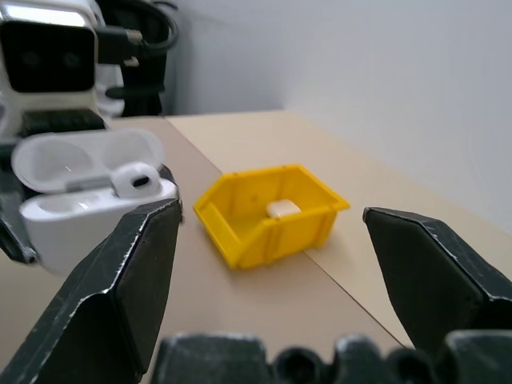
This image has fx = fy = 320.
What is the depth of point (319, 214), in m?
0.373
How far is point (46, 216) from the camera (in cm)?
10.6
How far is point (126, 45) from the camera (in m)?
0.174
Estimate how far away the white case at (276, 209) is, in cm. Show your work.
Real size ≈ 4.7 cm
Edges: (266, 212), (296, 205)
Apparent size = √((296 − 266)² + (212 − 205)²) = 31 px
Depth = focal length × real size ÷ apparent size = 320 × 4.7 ÷ 31 = 48.5 cm
